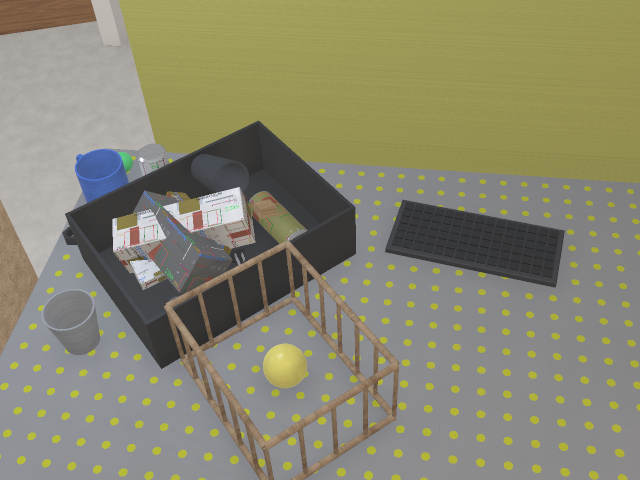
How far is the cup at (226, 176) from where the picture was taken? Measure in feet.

~4.7 feet

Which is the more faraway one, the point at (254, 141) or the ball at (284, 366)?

the point at (254, 141)

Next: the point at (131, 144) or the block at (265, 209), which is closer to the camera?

the block at (265, 209)

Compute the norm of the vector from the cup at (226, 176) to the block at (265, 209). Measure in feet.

~0.4 feet

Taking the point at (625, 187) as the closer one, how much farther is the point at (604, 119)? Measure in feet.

~0.8 feet

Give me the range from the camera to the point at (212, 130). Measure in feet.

~6.3 feet

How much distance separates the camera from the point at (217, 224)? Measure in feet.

~4.2 feet

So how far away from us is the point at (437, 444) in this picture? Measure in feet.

~3.8 feet

